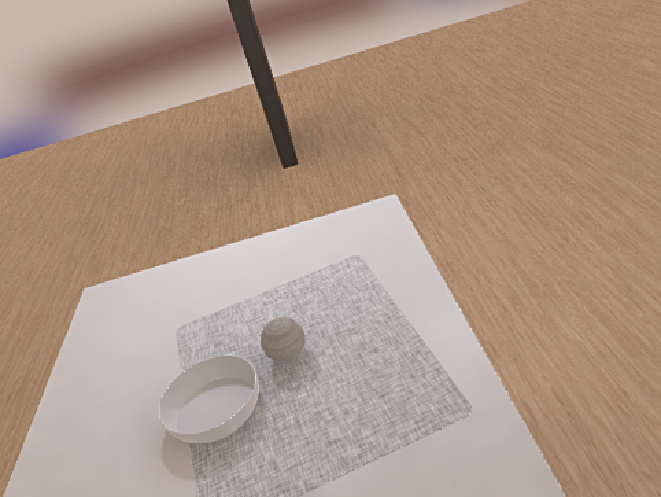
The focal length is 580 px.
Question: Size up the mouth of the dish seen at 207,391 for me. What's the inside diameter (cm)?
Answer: 13.7 centimetres

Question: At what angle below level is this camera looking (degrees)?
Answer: 32°

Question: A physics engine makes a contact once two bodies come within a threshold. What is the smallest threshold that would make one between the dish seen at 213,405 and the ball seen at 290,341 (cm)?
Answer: 2.7 centimetres

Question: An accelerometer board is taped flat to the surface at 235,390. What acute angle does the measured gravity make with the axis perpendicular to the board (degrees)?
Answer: 0°

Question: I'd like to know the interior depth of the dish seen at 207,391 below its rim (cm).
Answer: 3.4 centimetres

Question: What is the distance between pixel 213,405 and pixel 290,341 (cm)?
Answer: 14.1 centimetres

